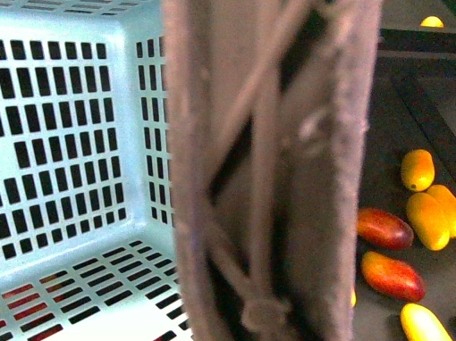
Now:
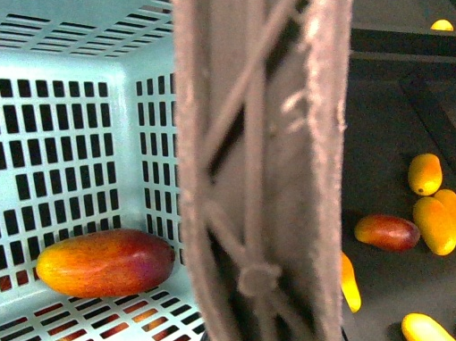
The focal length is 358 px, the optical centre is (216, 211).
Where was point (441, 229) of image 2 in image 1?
[434, 225]
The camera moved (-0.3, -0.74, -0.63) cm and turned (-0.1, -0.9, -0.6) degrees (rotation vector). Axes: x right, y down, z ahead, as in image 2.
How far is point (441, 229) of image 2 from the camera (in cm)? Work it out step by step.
Same point in image 1: (434, 225)
Lens distortion: small
Without the rotation = (434, 225) rotated by (0.1, 0.9, 0.6) degrees = (442, 227)
Shift in y = 227 - 229 = -2 px, too small to triangulate
Depth ≈ 66.3 cm
